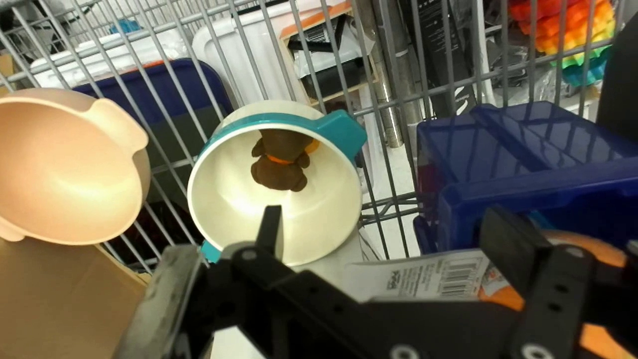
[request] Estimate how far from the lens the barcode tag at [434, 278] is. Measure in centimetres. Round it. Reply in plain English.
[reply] 19 centimetres from the camera.
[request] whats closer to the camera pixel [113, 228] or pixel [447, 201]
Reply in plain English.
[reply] That's pixel [447, 201].
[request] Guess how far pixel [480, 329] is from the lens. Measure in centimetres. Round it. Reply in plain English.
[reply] Around 8 centimetres.
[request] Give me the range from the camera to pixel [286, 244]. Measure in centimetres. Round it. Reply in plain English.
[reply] I'd say 30 centimetres.
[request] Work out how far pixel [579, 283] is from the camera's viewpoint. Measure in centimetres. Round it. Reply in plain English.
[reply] Around 9 centimetres.
